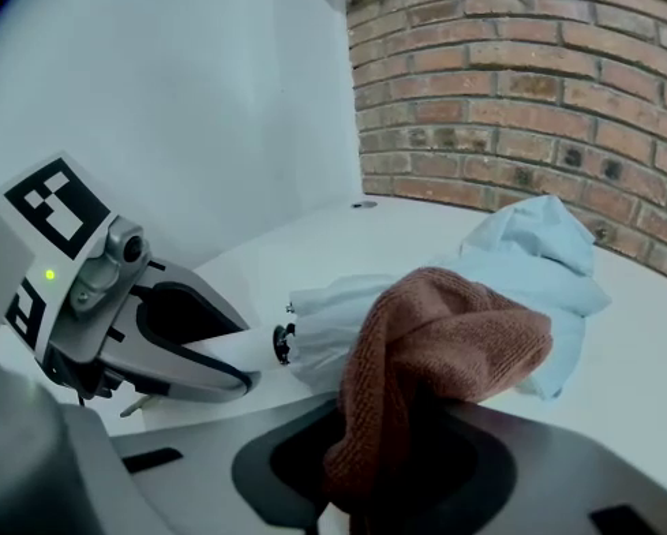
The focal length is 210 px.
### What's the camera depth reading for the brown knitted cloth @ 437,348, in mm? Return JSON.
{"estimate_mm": 74}

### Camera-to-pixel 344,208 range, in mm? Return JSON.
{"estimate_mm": 528}

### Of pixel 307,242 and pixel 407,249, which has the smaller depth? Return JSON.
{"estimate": "pixel 407,249"}

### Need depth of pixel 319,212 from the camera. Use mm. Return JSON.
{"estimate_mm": 533}

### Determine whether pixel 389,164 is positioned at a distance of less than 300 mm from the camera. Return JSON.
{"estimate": false}

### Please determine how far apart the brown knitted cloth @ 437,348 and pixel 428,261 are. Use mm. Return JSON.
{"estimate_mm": 203}

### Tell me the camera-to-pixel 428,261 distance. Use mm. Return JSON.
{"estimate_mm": 253}

